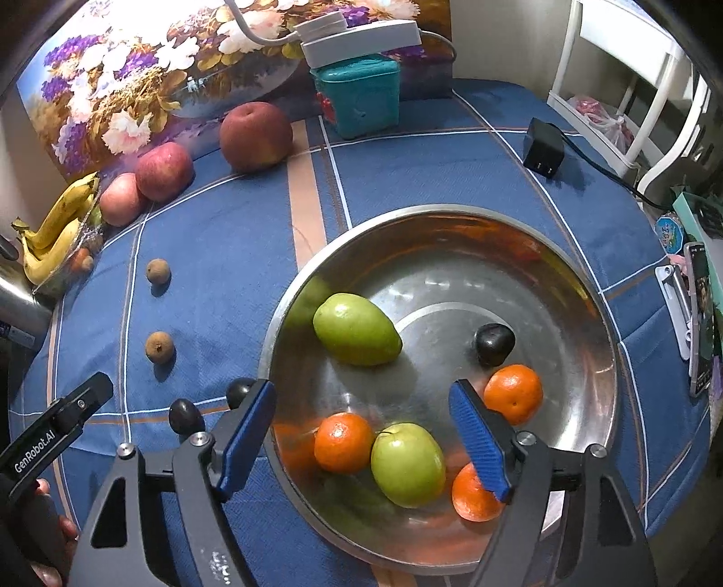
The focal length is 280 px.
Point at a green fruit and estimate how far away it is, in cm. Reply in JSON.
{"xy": [355, 331], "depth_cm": 15.4}
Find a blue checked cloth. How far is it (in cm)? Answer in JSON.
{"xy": [455, 149], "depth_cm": 24.4}
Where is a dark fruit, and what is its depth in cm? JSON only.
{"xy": [493, 339], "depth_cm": 15.5}
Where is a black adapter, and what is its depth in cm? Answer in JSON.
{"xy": [543, 149], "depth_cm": 19.9}
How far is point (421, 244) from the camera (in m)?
0.190
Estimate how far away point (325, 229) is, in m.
0.217
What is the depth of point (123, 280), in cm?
22.8
